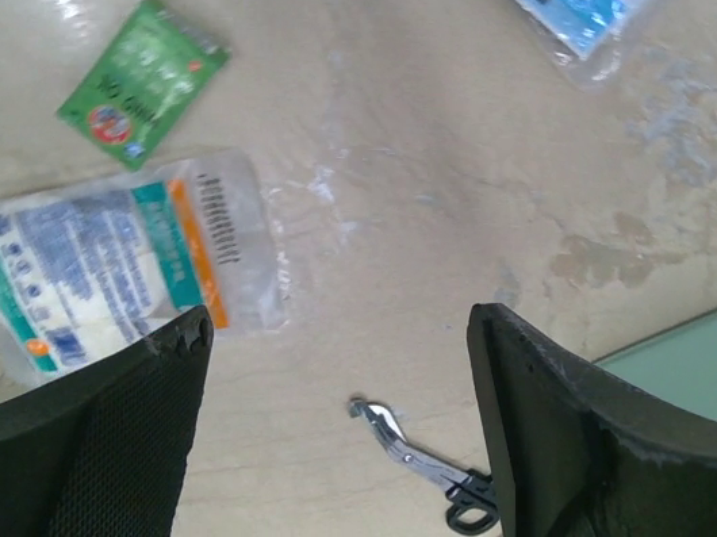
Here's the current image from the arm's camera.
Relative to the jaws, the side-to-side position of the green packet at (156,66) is 7.3 cm left.
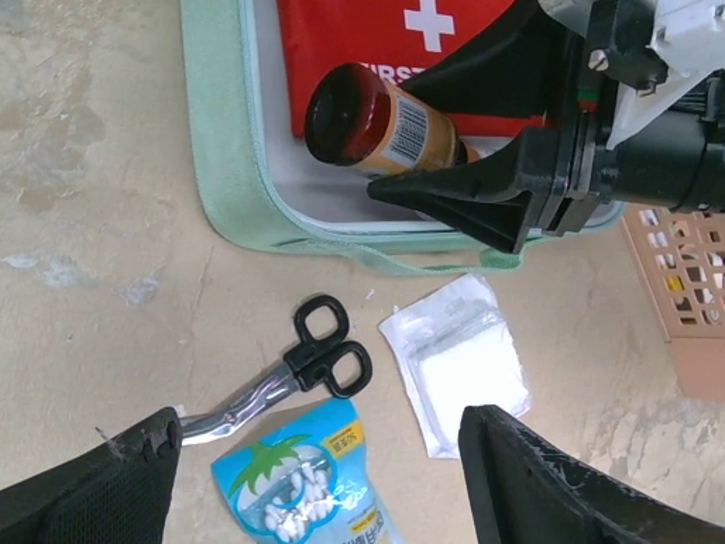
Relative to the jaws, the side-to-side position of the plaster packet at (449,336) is 6.4 cm right.
